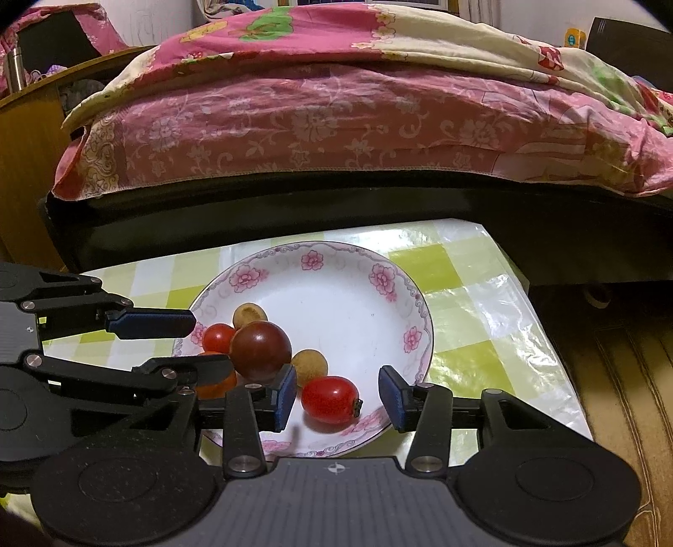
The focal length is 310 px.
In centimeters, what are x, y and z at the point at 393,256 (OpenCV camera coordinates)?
(5.1, -3.8, 28.6)

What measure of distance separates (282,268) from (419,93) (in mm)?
210

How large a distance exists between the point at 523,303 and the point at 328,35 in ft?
1.15

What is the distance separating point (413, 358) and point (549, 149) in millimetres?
276

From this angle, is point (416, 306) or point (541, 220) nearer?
point (416, 306)

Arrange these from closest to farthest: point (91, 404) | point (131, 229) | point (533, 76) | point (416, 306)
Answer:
point (91, 404), point (416, 306), point (533, 76), point (131, 229)

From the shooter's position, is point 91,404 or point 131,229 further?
point 131,229

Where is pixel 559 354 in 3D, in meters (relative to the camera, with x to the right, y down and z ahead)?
(0.437, 0.113, 0.496)

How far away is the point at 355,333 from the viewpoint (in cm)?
22.8

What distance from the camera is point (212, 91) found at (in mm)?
254

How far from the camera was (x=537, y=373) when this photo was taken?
18.8 centimetres

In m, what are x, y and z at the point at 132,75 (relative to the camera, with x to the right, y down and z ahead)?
(-0.309, -0.333, 0.299)

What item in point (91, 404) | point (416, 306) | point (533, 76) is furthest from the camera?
point (533, 76)

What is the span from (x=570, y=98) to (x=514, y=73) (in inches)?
3.28

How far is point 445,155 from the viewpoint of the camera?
0.27 m

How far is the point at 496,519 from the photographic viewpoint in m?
0.03

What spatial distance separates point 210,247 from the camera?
0.34 m

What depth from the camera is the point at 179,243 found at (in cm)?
33.2

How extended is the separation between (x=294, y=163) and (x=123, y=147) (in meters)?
0.21

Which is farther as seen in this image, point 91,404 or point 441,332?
point 441,332

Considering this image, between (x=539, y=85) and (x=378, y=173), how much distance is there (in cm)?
23.6

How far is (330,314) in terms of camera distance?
0.24 m

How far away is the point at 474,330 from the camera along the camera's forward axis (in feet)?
0.74
